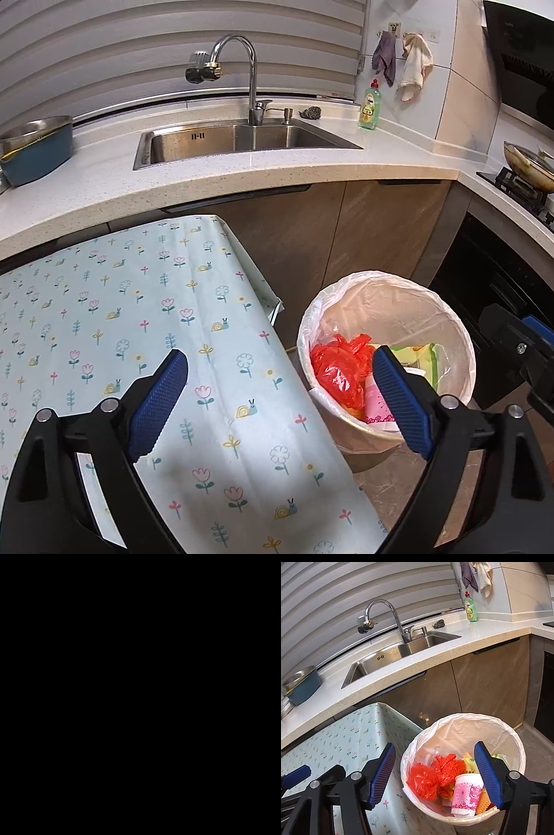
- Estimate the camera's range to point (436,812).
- I'd estimate 207 mm.
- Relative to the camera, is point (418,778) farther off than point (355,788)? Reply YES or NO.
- YES
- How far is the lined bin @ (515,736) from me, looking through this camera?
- 249 mm from the camera.
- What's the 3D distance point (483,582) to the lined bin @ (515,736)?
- The distance is about 910 mm.
